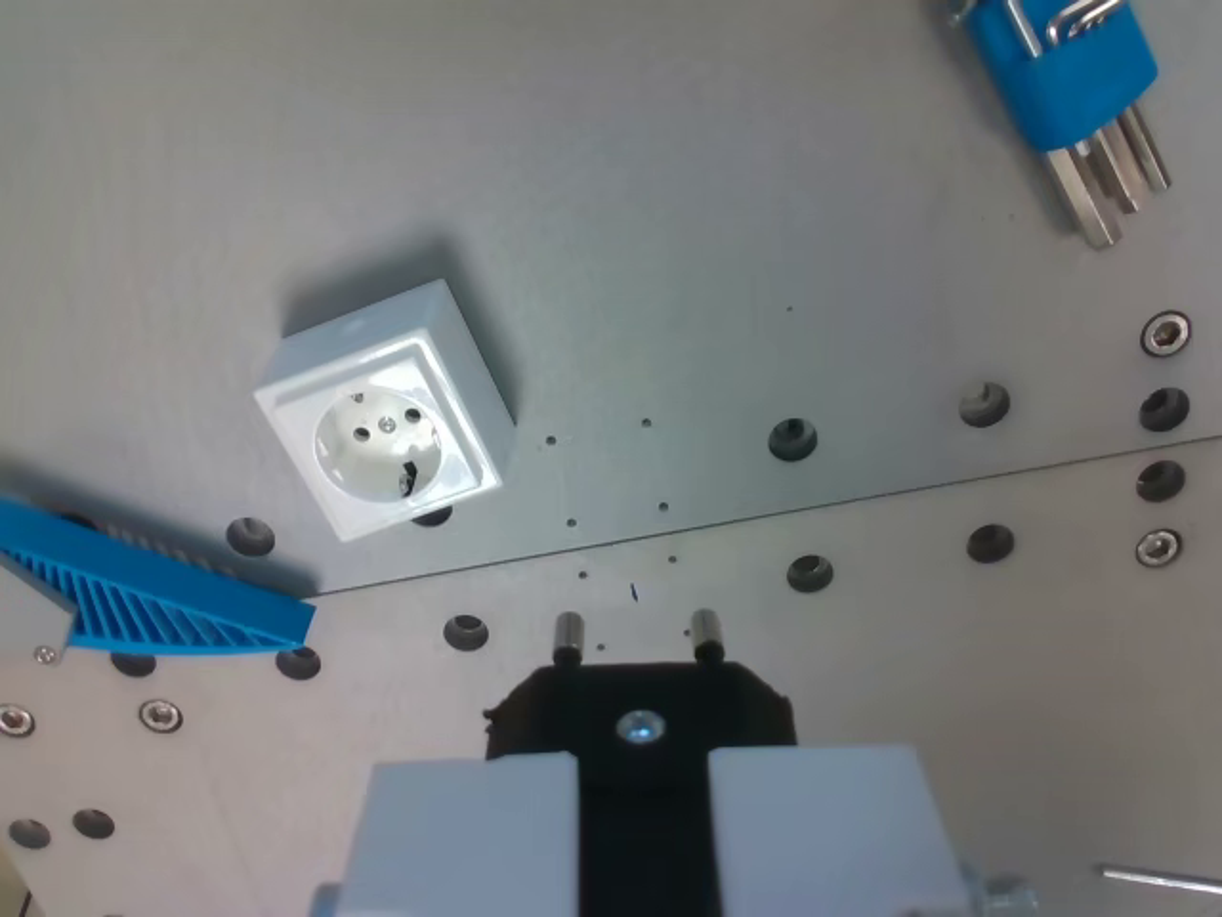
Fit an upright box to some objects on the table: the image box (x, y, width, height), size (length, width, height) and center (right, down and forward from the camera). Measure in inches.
thin metal rod: [1090, 122, 54, 92]; [1.2, 0.5, 0.7]; [6.5, -3.8, 14.7] in
white power socket: [256, 281, 260, 260]; [2.5, 2.5, 2.1]; [-2.9, -0.8, 15.5] in

